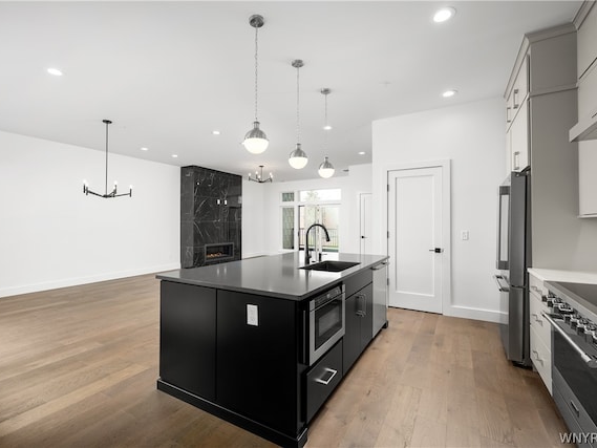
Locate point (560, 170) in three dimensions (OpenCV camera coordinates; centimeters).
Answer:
(211, -43, 253)

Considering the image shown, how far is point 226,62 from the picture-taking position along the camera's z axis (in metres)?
2.93

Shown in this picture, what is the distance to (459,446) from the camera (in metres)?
1.73

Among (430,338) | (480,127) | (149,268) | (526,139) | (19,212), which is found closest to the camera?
(526,139)

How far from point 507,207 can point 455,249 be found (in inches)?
56.7

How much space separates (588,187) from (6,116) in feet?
22.5

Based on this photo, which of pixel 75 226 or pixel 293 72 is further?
pixel 75 226

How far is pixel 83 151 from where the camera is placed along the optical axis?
6.07 meters

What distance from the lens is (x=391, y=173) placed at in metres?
4.52

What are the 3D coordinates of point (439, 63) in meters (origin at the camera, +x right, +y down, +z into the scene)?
(1.38, -1.59, 3.05)

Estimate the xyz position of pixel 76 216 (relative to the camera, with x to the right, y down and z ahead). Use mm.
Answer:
(-4544, -151, 5969)

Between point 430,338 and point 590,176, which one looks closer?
point 590,176

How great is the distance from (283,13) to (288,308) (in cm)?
212

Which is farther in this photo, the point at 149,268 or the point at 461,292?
the point at 149,268

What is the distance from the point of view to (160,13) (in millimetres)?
2214

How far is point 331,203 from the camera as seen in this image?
33.4 feet

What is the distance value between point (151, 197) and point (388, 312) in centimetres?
621

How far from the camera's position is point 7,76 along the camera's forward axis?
3.07 meters

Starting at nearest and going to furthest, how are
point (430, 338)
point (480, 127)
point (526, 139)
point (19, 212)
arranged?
1. point (526, 139)
2. point (430, 338)
3. point (480, 127)
4. point (19, 212)

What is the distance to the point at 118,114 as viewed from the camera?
4.29 metres

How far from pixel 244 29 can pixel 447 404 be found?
3.20m

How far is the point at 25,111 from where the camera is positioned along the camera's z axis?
13.4 ft

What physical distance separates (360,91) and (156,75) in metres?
2.30
